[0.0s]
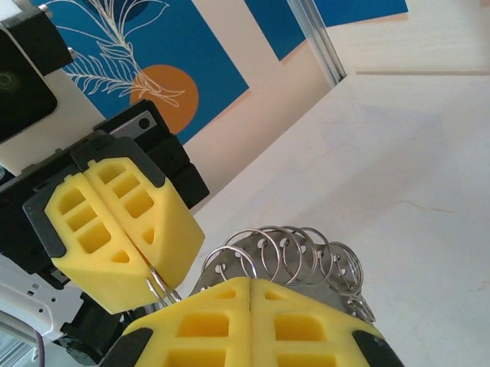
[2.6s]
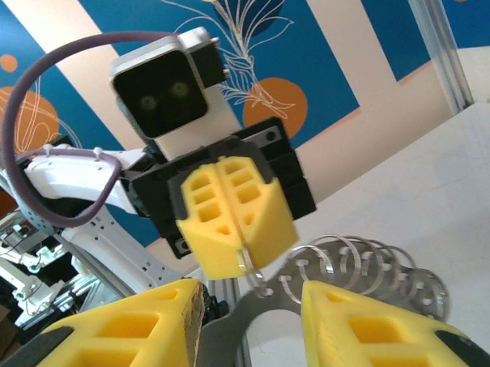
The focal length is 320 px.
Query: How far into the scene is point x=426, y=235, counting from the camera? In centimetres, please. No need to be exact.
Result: 52
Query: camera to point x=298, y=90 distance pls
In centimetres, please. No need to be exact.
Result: 76
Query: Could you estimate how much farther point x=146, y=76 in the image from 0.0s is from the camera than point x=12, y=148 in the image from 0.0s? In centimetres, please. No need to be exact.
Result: 56
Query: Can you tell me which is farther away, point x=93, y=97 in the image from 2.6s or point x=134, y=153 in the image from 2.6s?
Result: point x=93, y=97 in the image from 2.6s
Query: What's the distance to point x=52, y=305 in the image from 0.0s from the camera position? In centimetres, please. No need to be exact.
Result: 43
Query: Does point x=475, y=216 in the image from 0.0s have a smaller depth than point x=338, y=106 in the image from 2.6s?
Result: Yes.
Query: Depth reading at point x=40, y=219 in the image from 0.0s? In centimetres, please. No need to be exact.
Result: 12
